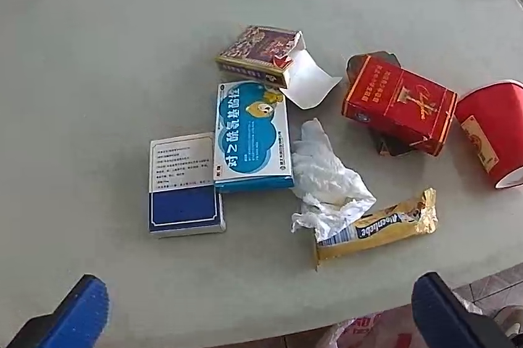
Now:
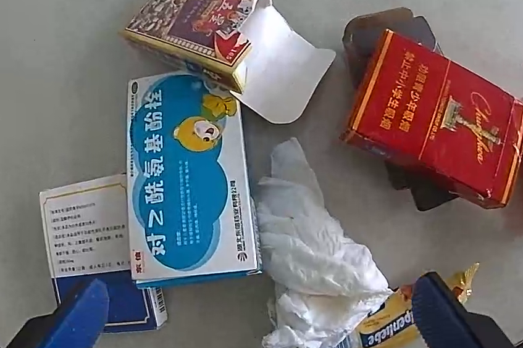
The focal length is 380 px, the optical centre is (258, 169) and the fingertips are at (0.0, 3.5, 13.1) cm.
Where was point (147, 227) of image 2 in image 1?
[226, 152]
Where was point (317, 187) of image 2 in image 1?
[328, 142]
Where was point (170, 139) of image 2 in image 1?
[243, 111]
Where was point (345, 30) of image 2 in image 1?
[347, 62]
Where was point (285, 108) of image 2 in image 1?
[310, 102]
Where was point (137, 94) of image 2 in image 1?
[224, 90]
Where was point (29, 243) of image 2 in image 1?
[130, 180]
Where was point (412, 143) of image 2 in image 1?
[380, 108]
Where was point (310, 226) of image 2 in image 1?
[323, 159]
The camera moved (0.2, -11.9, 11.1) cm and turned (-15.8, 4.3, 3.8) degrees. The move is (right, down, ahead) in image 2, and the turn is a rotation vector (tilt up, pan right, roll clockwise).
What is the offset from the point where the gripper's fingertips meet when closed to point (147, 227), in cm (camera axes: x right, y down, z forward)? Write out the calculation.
Match in image 1: (226, 152)
Lens distortion: small
Without the rotation = (226, 152) rotated by (15.8, -4.3, -3.8) degrees = (190, 46)
Disparity in y = 46 − 227 = -181 px
Pixels from centre = 46 − 169 = -123 px
Depth = (focal length × move down − pixels from centre × move ahead) ÷ disparity = (380 × (-11.9) − (-123) × 11.1) ÷ (-181) = (-4522 − (-1365.3)) ÷ (-181) = -3156.7 ÷ (-181) = 17.4 cm
Right of the camera ≈ -5.3 cm
Down from the camera ≈ 2.7 cm
From the fingertips = (right, down, depth) − fingertips = (-5.3, 2.7, 17.4) − (0.0, 3.5, 13.1) = (-5.3, -0.8, 4.3) cm
If I closed now, would that point be between the fingertips? no
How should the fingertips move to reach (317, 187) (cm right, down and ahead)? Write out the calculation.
Match in image 1: (328, 142)
Lens distortion: small
Without the rotation = (328, 142) rotated by (15.8, -4.3, -3.8) degrees = (296, 29)
Disparity in y = 29 − 187 = -158 px
Pixels from centre = 29 − 169 = -140 px
Depth = (focal length × move down − pixels from centre × move ahead) ÷ disparity = (380 × (-11.9) − (-140) × 11.1) ÷ (-158) = (-4522 − (-1554)) ÷ (-158) = -2968 ÷ (-158) = 18.8 cm
Right of the camera = (x − centre x) × depth ÷ focal length = (317 − 258) × 18.8 ÷ 380 = 2.9 cm
Down from the camera = (y − centre y) × depth ÷ focal length = (187 − 169) × 18.8 ÷ 380 = 0.9 cm
From the fingertips = (right, down, depth) − fingertips = (2.9, 0.9, 18.8) − (0.0, 3.5, 13.1) = (2.9, -2.6, 5.7) cm
If I closed now, would that point be between the fingertips? no
